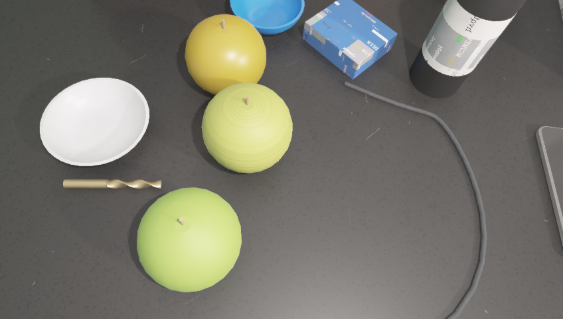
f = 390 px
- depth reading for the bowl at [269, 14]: 19 in
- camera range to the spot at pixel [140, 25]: 18 in
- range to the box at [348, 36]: 17 in
